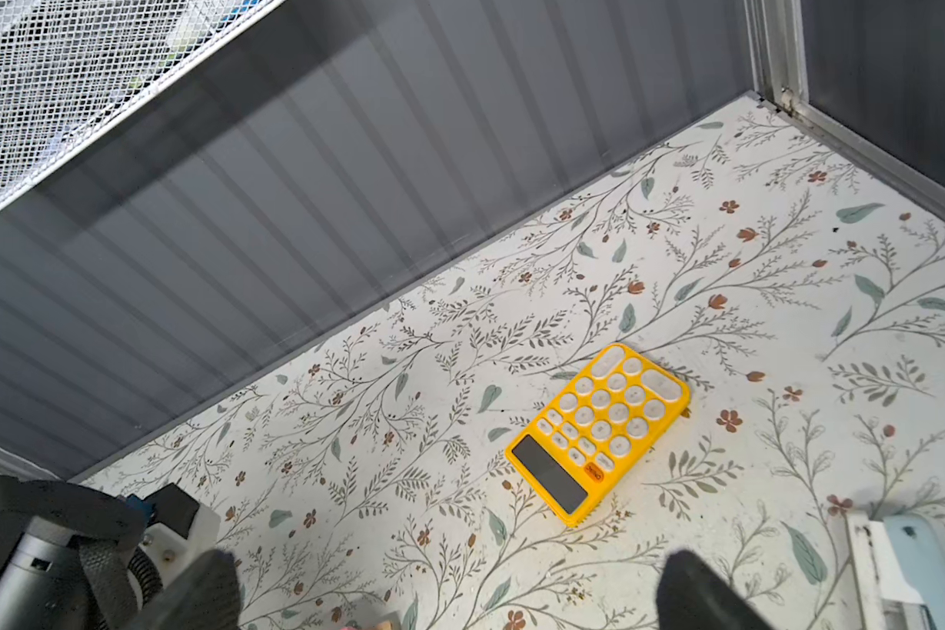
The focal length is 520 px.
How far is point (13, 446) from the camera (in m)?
0.80
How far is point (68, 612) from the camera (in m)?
0.21
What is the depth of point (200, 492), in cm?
64.1
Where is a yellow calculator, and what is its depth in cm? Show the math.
Position in the image: (616, 407)
Endpoints: (536, 492), (656, 366)
Size in pixels = sqrt((656 - 536)^2 + (492 - 366)^2) = 174 px
Physical size ≈ 13.8 cm
Depth = focal length * physical size / size in pixels = 520 * 13.8 / 174 = 41.2 cm
